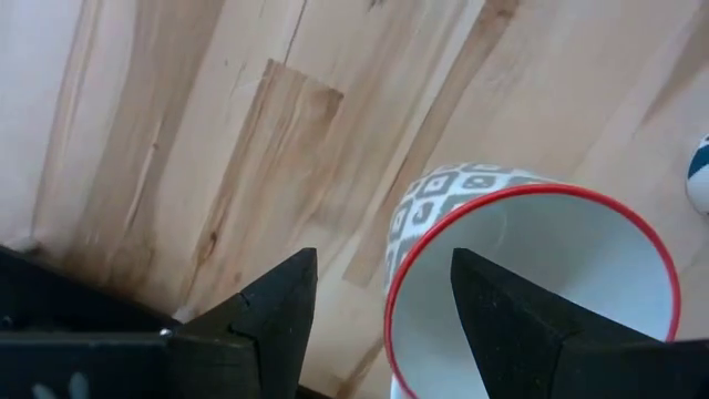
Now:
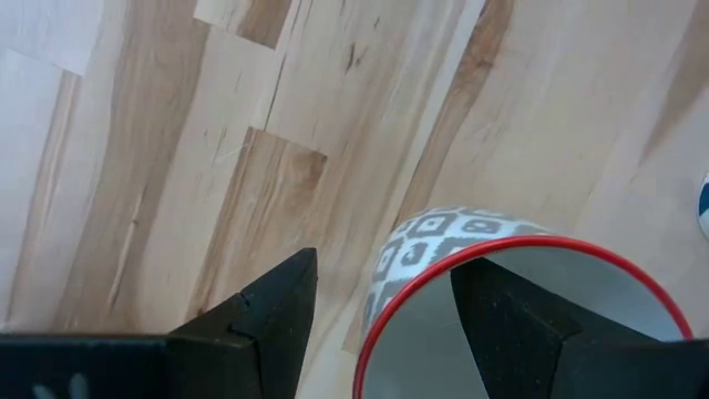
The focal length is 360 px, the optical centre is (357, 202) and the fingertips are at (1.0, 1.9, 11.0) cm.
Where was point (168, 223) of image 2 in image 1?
[186, 149]
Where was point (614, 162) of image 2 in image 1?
[616, 122]
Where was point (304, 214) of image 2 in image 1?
[317, 149]
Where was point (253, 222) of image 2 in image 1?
[267, 154]
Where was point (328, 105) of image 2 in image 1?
[348, 43]
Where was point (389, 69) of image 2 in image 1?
[411, 9]
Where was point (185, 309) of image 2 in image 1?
[198, 234]
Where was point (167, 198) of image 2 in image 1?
[186, 125]
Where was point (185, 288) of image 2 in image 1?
[199, 216]
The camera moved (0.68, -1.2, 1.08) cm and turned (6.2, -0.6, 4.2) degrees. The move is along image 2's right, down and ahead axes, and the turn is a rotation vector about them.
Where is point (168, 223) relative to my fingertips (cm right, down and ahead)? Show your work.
Same point in image 1: (186, 149)
Lens distortion: small
Corrected for the turn = (186, 149) rotated by (-6.2, 0.6, -4.2) degrees = (190, 201)
Shift in x = 190 − 168 = 22 px
Pixels from centre = 190 − 357 = -167 px
Depth = (focal length × move right − pixels from centre × move ahead) ÷ shift = (360 × 0.68 − (-167) × 1.08) ÷ 22 = (244.8 − (-180.36)) ÷ 22 = 425.16 ÷ 22 = 19.3 cm
Right of the camera = (x − centre x) × depth ÷ focal length = (168 − 357) × 19.3 ÷ 360 = -10.1 cm
Down from the camera = (y − centre y) × depth ÷ focal length = (223 − 202) × 19.3 ÷ 360 = 1.1 cm
Offset = (right, down, depth) − fingertips = (-10.1, 1.1, 19.3) − (1.0, 1.9, 11.0) = (-11.1, -0.8, 8.3) cm
Would closing now pinch that exact spot? no
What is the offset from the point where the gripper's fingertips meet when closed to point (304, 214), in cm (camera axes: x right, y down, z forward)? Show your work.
Same point in image 1: (317, 149)
Lens distortion: small
Corrected for the turn = (317, 149) rotated by (-6.2, 0.6, -4.2) degrees = (319, 191)
Shift in y = 191 − 214 = -23 px
Pixels from centre = 191 − 202 = -11 px
Depth = (focal length × move down − pixels from centre × move ahead) ÷ shift = (360 × (-1.2) − (-11) × 1.08) ÷ (-23) = (-432 − (-11.88)) ÷ (-23) = -420.12 ÷ (-23) = 18.3 cm
Right of the camera = (x − centre x) × depth ÷ focal length = (304 − 357) × 18.3 ÷ 360 = -2.7 cm
Down from the camera = (y − centre y) × depth ÷ focal length = (214 − 202) × 18.3 ÷ 360 = 0.6 cm
Offset = (right, down, depth) − fingertips = (-2.7, 0.6, 18.3) − (1.0, 1.9, 11.0) = (-3.7, -1.3, 7.3) cm
Would closing now pinch that exact spot? no
